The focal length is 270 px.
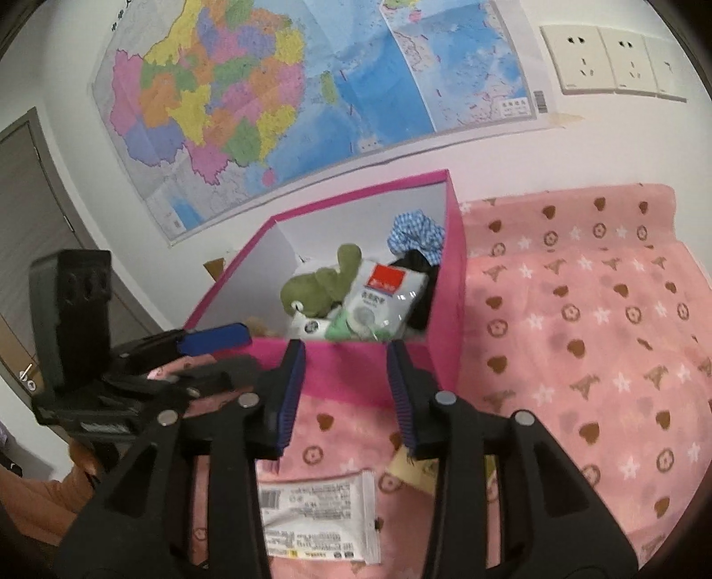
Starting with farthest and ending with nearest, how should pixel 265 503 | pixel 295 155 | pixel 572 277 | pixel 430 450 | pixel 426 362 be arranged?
pixel 295 155 > pixel 572 277 > pixel 265 503 > pixel 426 362 > pixel 430 450

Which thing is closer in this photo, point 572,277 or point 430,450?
point 430,450

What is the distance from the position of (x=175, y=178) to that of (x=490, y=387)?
705mm

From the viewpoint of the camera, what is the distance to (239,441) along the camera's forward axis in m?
0.061

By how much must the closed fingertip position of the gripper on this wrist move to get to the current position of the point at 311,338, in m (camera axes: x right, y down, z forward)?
(-0.037, 0.023, 0.150)

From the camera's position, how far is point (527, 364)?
19.8 centimetres

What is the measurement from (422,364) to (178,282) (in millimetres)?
1003

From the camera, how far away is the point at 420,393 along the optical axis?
0.082 metres

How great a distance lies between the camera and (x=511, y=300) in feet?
0.838

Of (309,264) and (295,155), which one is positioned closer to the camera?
(295,155)

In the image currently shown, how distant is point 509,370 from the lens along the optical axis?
205mm

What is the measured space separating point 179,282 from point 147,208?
0.326 m

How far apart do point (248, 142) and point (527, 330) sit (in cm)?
47.8

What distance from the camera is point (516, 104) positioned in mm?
229

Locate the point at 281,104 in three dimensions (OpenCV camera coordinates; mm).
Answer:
(-94, -260, 335)

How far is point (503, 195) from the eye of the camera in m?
0.311

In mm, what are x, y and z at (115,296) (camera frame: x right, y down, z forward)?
(-1239, 83, 1083)

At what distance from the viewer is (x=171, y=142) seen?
1.486 feet

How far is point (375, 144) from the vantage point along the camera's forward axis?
1.108 feet

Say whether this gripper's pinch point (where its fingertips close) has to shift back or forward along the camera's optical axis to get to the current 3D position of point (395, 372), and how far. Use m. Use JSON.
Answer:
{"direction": "back", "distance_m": 0.030}

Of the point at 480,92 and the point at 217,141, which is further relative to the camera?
the point at 217,141

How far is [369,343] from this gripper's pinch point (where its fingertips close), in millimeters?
35

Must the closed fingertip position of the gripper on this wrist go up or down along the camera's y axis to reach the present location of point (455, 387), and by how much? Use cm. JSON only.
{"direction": "down", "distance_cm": 5.8}

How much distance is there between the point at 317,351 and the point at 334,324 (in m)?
0.093

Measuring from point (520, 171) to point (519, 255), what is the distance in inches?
4.39

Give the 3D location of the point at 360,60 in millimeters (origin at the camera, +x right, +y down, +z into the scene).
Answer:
(18, -274, 260)

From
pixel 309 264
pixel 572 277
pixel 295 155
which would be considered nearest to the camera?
pixel 572 277
